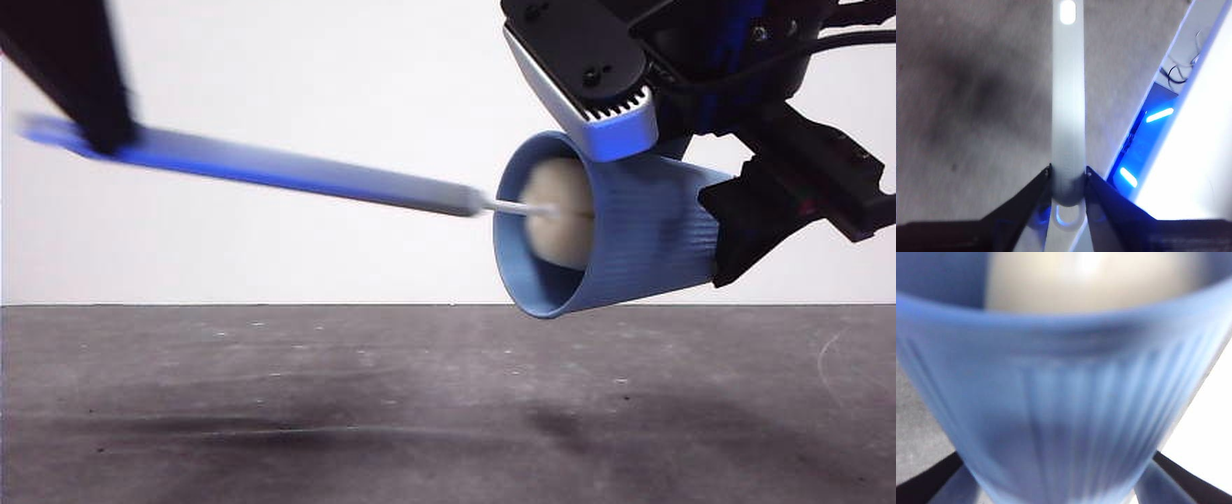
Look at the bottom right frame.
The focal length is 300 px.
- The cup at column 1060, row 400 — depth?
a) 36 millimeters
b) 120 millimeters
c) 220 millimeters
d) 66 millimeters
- d)
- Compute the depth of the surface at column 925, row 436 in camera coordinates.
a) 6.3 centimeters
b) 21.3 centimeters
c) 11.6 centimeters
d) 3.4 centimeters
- b)
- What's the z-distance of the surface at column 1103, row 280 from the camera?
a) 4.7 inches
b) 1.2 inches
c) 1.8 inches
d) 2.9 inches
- a)
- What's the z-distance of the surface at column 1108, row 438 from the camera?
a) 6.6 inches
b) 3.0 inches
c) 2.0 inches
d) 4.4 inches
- b)
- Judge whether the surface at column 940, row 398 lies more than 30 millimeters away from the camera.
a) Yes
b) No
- a)
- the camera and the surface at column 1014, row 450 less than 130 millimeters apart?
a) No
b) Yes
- b)
